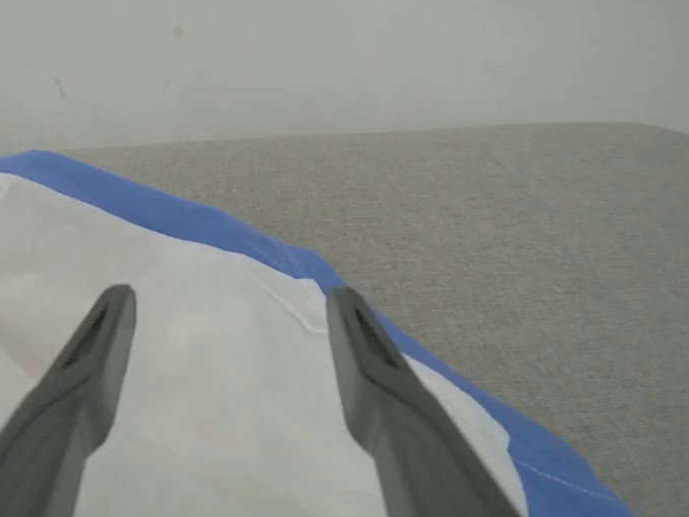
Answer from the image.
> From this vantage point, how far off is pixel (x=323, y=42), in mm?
roughly 483 millimeters
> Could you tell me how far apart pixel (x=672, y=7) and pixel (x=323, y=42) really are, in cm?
roughly 33.3 centimeters
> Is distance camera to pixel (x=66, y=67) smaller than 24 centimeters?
no
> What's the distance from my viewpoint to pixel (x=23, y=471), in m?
roughly 0.058 meters
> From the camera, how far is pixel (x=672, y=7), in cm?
roughly 53.6 centimeters
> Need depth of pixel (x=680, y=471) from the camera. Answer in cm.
roughly 19.6 centimeters
